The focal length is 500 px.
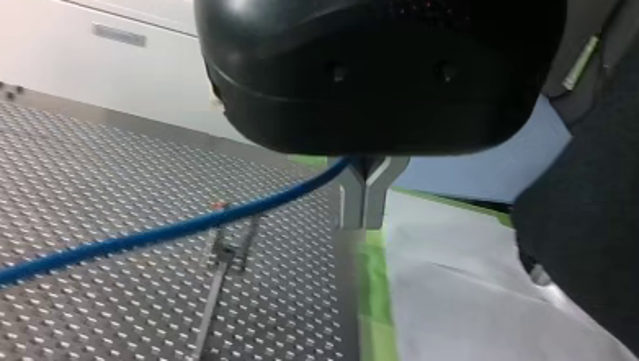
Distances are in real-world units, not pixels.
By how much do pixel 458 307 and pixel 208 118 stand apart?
87.2cm

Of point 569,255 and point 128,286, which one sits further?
point 569,255

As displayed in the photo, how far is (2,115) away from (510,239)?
808 mm

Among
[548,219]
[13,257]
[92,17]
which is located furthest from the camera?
[92,17]

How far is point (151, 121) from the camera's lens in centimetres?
80.3

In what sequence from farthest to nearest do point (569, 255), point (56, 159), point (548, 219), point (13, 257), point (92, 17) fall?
point (92, 17) > point (548, 219) > point (569, 255) > point (56, 159) > point (13, 257)

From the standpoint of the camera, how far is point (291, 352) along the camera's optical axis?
18.50 inches

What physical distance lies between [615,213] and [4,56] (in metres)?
1.308

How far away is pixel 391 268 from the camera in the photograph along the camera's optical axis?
2.120 ft

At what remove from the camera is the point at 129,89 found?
4.091ft

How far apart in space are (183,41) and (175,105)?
0.533 feet

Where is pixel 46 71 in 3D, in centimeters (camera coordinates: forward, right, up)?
(121.3, -65.6, 26.3)

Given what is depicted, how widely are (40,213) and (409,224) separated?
1.631 ft

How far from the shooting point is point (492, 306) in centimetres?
66.0

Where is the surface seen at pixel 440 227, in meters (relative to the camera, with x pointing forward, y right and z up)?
(0.793, 0.194, -0.076)

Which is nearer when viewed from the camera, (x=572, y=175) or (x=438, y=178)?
(x=572, y=175)

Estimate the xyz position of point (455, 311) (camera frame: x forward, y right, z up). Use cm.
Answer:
(61.7, 17.0, -16.4)

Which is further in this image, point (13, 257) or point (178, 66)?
point (178, 66)

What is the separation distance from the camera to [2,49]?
46.63 inches

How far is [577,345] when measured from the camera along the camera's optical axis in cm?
64.0

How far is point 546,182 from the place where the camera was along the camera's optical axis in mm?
864

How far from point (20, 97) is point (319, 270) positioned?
527 mm

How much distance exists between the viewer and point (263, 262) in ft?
1.891
